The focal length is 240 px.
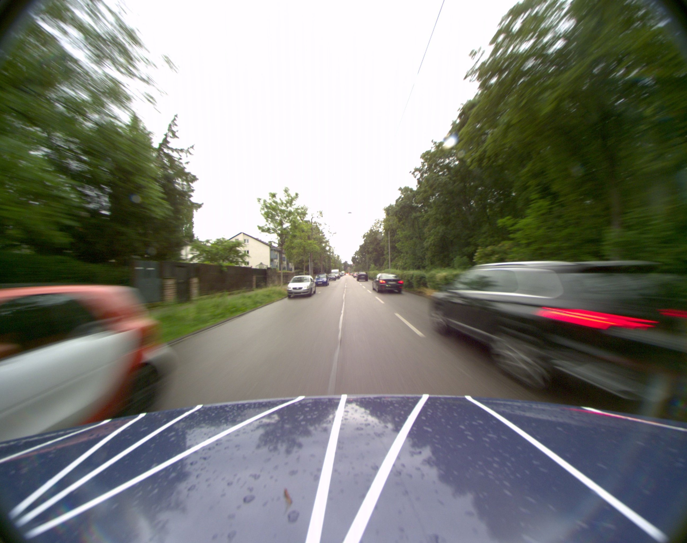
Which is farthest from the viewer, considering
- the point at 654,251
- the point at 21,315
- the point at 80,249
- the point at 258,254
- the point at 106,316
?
the point at 258,254

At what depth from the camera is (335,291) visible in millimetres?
20970

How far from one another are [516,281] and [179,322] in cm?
847

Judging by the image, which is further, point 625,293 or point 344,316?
point 344,316

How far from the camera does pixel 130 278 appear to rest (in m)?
9.62

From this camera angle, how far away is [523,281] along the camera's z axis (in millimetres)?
3397

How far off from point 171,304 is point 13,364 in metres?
6.24

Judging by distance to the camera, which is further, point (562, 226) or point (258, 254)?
point (258, 254)

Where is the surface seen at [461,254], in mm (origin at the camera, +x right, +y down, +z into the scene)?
(13341, -2236, 27727)

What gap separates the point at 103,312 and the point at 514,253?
21389 mm

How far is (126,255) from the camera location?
10.6m

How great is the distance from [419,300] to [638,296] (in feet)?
39.9

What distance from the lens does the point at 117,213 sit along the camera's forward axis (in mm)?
9696

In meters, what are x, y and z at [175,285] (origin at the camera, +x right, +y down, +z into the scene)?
(-8.45, 0.54, 12.03)

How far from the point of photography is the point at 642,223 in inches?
362

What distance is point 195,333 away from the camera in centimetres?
694

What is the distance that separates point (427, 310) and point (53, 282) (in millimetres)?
12655

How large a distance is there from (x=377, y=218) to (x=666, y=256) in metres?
71.4

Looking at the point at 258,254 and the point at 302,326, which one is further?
the point at 258,254

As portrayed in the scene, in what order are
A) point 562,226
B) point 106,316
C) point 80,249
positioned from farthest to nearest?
point 562,226 → point 80,249 → point 106,316

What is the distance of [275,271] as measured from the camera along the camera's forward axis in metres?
28.4

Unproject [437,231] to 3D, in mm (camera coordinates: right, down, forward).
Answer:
(10333, -4794, 26878)

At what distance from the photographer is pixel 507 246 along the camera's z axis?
1832 cm
